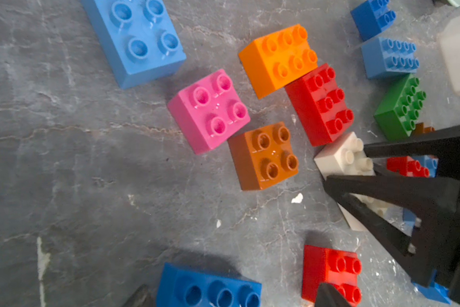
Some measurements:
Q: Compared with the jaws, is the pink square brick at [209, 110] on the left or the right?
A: left
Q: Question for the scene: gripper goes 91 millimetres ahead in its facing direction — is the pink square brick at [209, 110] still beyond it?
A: No
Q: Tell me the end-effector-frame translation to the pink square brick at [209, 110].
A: Left 13 millimetres, up 41 millimetres and forward 66 millimetres
